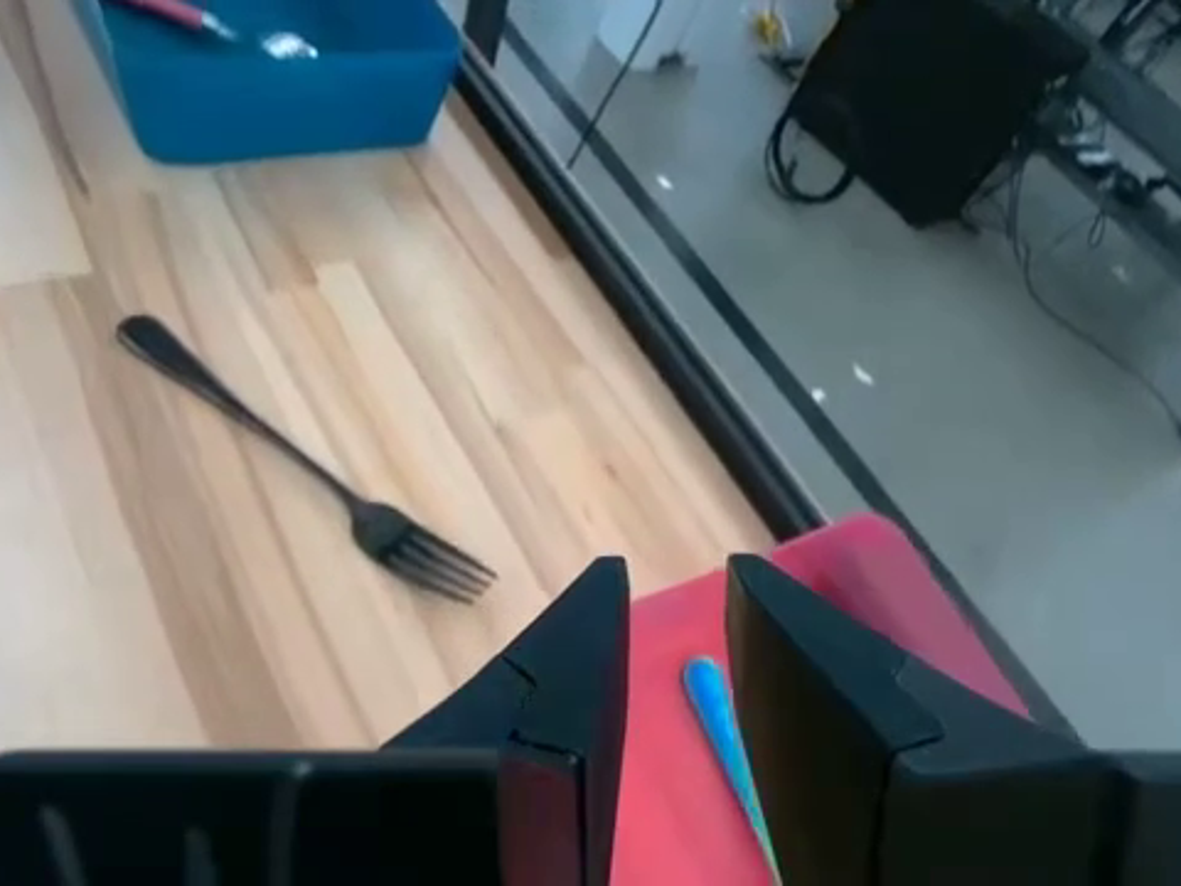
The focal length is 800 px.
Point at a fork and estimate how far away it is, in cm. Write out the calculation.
Pixel: (426, 562)
Edges: (120, 330), (476, 597)
Size in the image = sqrt((476 - 120)**2 + (597 - 330)**2) = 445 px
Real size ~ 20.2 cm
Depth = focal length * real size / size in the image = 800 * 20.2 / 445 = 36.3 cm
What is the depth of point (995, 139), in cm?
209.8
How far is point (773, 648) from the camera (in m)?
0.086
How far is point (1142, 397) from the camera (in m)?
2.242
